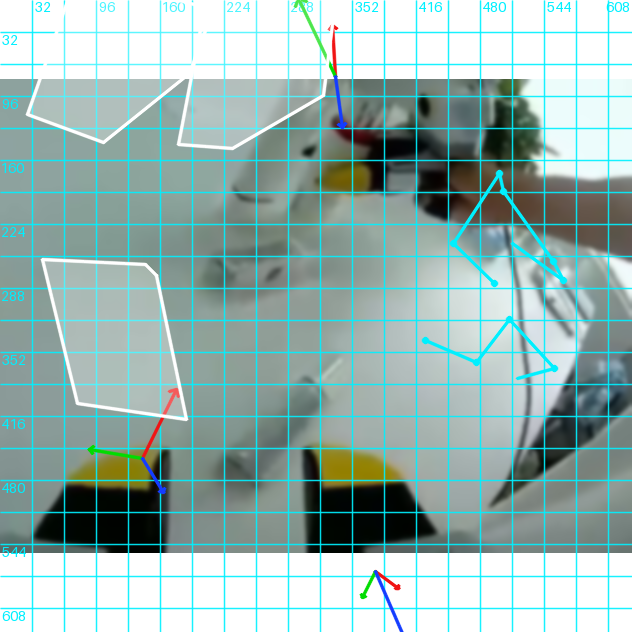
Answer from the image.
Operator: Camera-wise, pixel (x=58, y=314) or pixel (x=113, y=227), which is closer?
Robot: pixel (x=58, y=314)
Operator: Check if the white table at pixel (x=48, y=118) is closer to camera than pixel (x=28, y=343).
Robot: no
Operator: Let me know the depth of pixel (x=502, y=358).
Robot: 52.4 centimeters
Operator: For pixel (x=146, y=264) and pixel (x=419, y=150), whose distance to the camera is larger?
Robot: pixel (x=419, y=150)
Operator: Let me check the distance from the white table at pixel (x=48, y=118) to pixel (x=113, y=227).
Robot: 17.8 centimeters
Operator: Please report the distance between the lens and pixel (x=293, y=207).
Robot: 38.7 centimeters
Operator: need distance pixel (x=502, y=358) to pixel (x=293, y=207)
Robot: 37.1 centimeters
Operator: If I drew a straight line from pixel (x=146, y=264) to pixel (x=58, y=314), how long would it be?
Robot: 8.4 centimeters
